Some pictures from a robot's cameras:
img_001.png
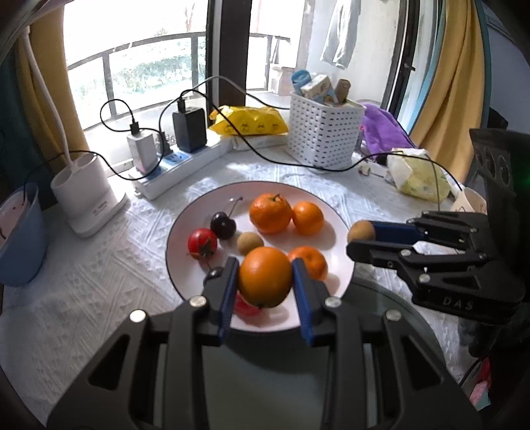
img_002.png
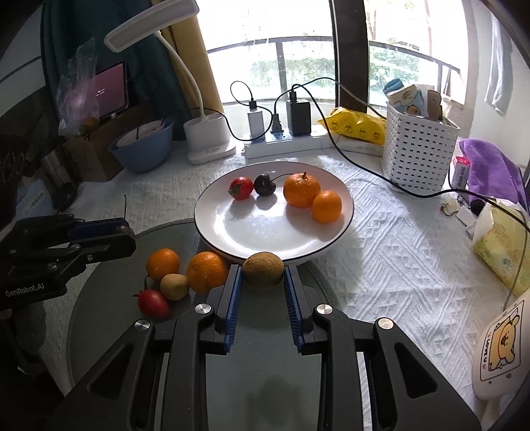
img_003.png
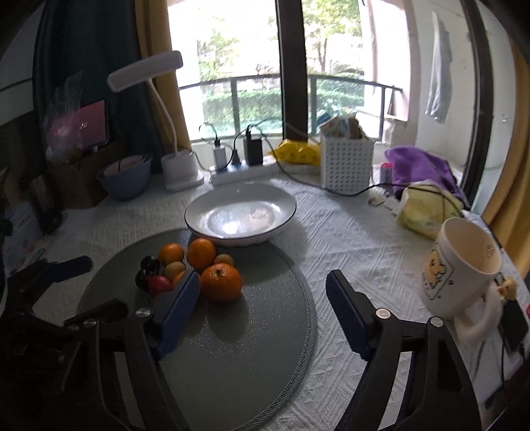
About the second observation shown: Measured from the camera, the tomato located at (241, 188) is 247 millimeters away.
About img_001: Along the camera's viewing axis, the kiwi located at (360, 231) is 150 millimeters out.
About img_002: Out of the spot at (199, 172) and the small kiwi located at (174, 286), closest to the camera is the small kiwi located at (174, 286).
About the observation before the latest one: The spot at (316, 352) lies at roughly 66 millimeters from the camera.
